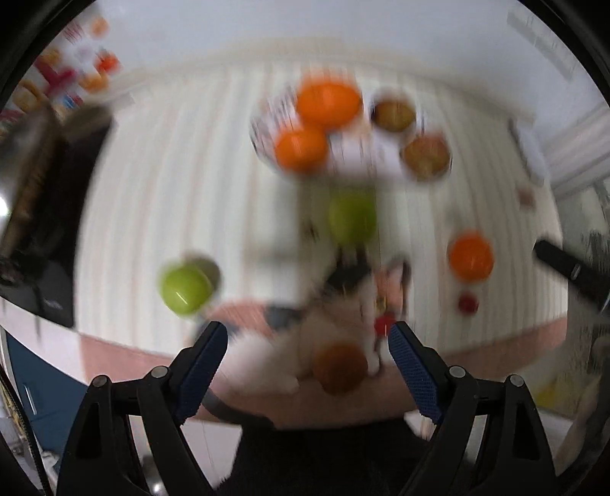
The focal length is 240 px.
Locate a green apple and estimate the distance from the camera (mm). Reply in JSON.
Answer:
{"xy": [352, 219], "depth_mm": 222}

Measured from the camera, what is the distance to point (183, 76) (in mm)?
290

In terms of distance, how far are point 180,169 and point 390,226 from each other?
0.951 ft

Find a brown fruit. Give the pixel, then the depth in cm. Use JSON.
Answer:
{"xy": [339, 367], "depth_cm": 20.1}

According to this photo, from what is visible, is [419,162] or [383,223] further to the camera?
[383,223]

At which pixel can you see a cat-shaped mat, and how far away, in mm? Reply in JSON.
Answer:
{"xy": [344, 306], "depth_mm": 252}

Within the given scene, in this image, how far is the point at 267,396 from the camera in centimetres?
23.0

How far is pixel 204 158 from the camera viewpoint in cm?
27.7

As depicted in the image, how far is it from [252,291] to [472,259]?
0.257m

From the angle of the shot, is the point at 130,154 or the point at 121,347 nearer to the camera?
the point at 121,347

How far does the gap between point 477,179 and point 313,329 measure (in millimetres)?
347

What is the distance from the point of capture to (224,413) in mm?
223

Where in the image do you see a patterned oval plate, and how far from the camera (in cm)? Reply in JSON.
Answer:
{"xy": [354, 168], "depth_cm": 27.3}

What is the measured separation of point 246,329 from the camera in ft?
0.797

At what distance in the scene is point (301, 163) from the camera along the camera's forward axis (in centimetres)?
22.9

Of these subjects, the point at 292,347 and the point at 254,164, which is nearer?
the point at 292,347

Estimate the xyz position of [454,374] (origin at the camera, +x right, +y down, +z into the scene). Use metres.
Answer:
(0.053, 0.041, 0.064)

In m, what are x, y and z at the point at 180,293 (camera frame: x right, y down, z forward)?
(-0.124, 0.034, 0.203)

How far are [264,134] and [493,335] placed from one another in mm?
431

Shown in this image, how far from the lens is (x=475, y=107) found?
33.1cm

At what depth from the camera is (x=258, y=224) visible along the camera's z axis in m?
0.264
